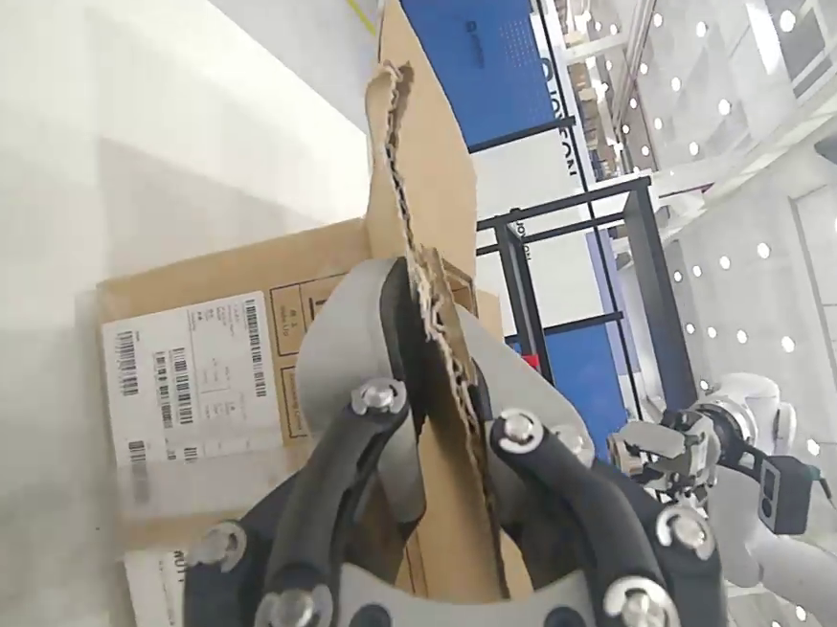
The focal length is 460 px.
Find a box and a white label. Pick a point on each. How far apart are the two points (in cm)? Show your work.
Box: at (202, 340), depth ~ 20.0 cm
White label: at (189, 375), depth ~ 20.4 cm
Gap across the image ~ 1.8 cm
Depth gap = 20.4 - 20.0 = 0.4 cm
Total distance = sqrt(gap across the image**2 + depth gap**2) = sqrt(1.8**2 + 0.4**2) = 1.8 cm
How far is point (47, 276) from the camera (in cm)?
22.3
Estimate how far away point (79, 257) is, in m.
0.241
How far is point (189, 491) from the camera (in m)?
0.206
